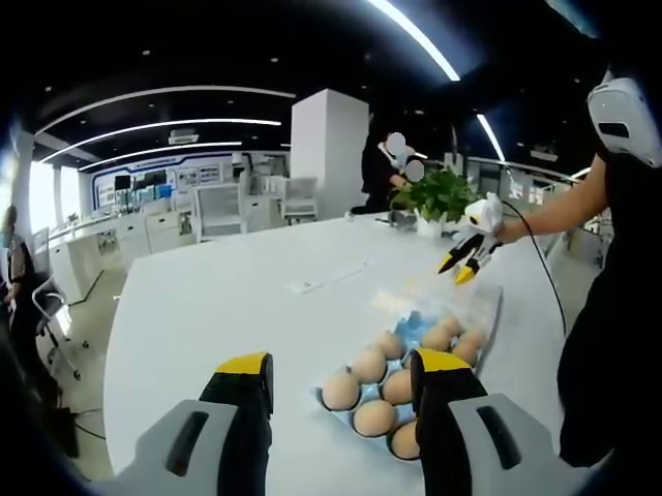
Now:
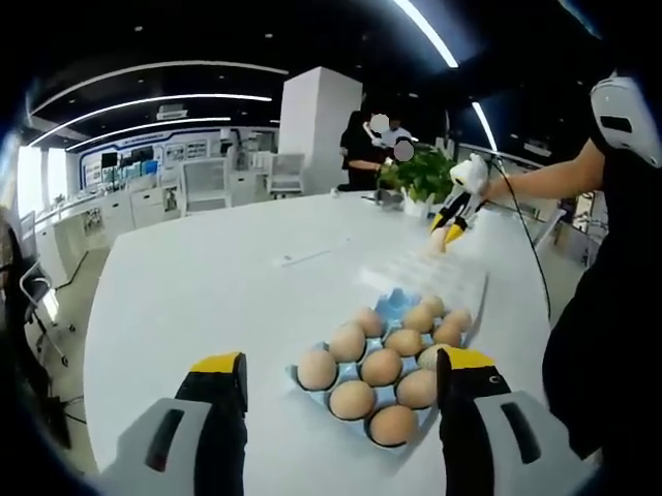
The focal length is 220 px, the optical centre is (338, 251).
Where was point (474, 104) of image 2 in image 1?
[479, 116]
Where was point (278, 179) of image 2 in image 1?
[292, 203]
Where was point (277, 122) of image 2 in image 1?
[288, 146]
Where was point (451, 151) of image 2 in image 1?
[460, 166]
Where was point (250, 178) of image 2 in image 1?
[264, 202]
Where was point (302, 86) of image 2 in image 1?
[310, 109]
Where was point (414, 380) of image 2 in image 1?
hidden
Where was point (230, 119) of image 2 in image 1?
[241, 143]
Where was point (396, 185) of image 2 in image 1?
[409, 206]
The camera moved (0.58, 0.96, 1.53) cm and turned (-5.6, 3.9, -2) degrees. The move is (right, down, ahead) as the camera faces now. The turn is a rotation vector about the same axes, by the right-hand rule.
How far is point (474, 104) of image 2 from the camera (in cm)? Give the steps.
In image 1: (479, 116)
Lens distortion: too large to triangulate
Depth ≈ 284.1 cm
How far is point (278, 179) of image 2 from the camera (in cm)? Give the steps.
In image 1: (292, 203)
Lens distortion: small
Corrected for the turn = (292, 203) rotated by (5.6, -3.9, 2) degrees = (277, 177)
Disparity in y = 177 - 179 = -2 px, too small to triangulate
Depth ≈ 271.0 cm
